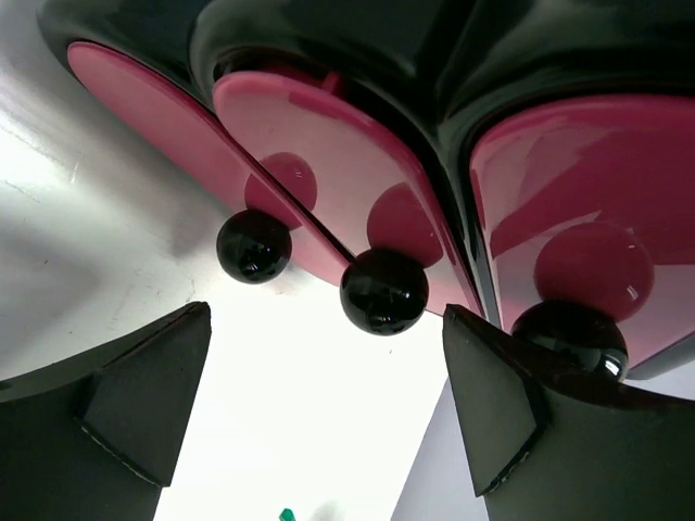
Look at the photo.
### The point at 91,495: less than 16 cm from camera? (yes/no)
yes

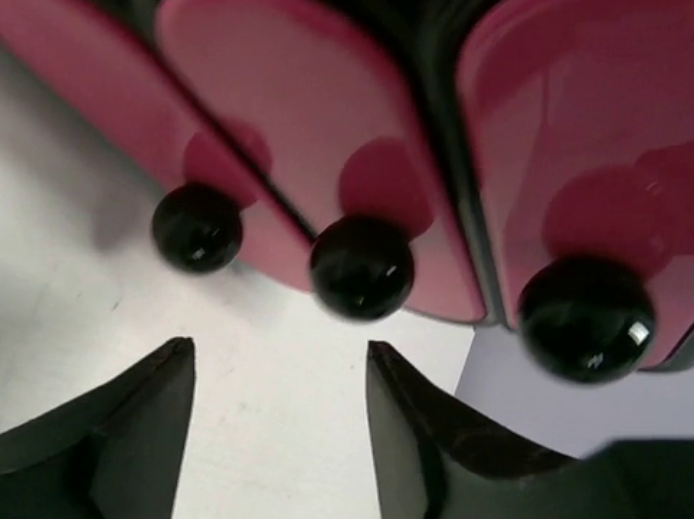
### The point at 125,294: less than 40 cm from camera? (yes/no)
yes

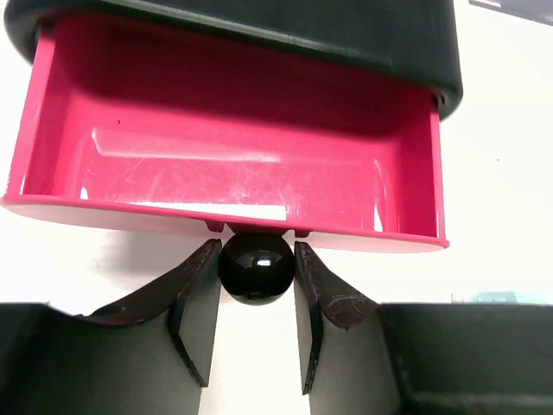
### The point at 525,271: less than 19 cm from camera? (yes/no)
no

